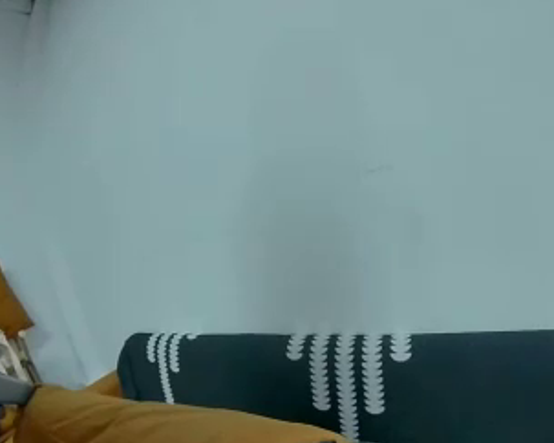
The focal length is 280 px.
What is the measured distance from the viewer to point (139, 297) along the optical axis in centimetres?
101.5

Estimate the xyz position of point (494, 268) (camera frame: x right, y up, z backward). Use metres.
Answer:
(0.451, -0.074, -0.465)

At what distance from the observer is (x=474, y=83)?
0.482 metres

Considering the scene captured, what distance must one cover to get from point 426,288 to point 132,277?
1.006 meters

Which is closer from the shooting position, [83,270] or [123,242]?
[123,242]

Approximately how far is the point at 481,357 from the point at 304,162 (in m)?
0.597

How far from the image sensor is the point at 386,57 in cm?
56.7

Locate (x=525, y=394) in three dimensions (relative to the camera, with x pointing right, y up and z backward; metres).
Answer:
(0.509, -0.332, -0.348)

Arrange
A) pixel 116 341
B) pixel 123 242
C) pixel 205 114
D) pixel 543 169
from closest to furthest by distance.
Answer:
pixel 543 169
pixel 205 114
pixel 123 242
pixel 116 341

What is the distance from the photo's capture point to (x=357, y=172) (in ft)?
1.991

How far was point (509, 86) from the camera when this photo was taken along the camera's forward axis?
1.466 ft

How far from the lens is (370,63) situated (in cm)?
58.5

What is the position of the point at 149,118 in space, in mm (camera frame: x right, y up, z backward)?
(-415, 343, -915)

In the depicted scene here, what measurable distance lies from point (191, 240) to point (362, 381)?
0.630m

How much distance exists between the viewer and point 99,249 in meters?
1.124

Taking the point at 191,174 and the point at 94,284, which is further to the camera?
the point at 94,284

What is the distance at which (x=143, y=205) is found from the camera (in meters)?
0.950

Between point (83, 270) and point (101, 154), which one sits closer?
point (101, 154)

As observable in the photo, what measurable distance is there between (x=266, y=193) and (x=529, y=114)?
616 mm

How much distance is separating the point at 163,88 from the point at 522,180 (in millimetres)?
992

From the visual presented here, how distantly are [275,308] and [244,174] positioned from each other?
359mm

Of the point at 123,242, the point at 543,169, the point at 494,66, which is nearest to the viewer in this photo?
the point at 543,169

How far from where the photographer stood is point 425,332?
0.538 meters
